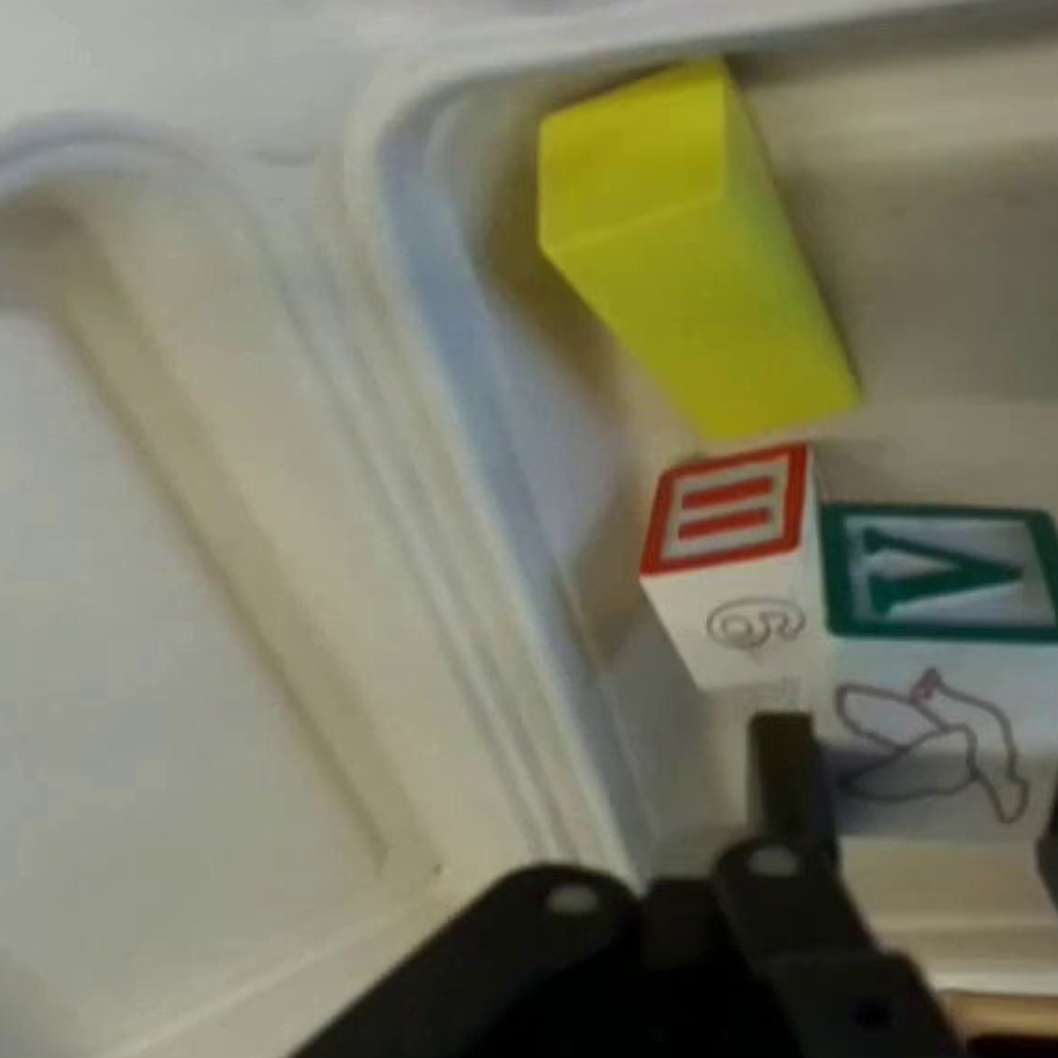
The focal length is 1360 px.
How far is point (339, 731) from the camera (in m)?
0.303
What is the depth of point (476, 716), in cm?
27.2
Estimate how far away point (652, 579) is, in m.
0.234
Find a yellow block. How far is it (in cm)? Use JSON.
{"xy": [664, 237], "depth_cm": 19.1}
